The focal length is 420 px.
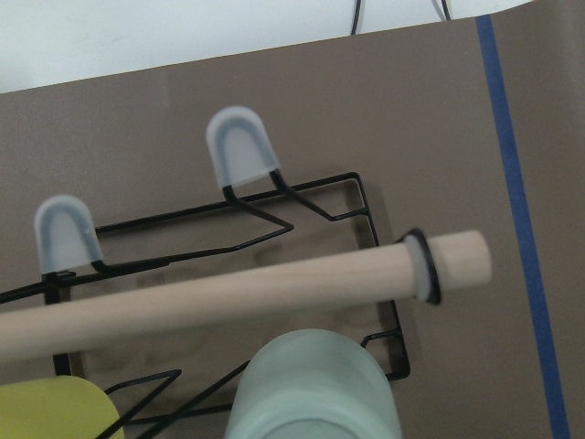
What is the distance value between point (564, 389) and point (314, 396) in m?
0.21

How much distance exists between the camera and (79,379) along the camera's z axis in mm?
217

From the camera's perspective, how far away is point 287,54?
0.31 meters

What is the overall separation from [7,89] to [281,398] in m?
0.48

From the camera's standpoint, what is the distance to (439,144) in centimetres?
28.8

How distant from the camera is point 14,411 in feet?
0.53

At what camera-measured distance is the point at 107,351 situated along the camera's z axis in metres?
0.29

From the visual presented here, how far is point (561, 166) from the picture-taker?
27.6 centimetres

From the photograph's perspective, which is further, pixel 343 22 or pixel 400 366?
pixel 343 22

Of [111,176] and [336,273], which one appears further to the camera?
[111,176]

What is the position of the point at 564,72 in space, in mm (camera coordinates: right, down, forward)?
(182, -99, 282)

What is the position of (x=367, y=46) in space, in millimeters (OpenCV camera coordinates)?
(54, -125, 303)

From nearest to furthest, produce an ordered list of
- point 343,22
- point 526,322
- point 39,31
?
1. point 526,322
2. point 343,22
3. point 39,31

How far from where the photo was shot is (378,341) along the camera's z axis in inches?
10.82

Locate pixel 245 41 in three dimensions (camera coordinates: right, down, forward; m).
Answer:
(-0.048, -0.182, 0.430)

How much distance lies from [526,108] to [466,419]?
0.674 ft

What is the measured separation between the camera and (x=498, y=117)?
11.24 inches

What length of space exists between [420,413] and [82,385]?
19.8 centimetres

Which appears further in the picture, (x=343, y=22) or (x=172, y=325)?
(x=343, y=22)

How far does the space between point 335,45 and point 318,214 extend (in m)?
0.12

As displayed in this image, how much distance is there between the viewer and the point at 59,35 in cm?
45.6

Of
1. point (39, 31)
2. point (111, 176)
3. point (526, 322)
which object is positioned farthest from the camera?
point (39, 31)

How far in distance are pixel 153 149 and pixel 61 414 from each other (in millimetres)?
190
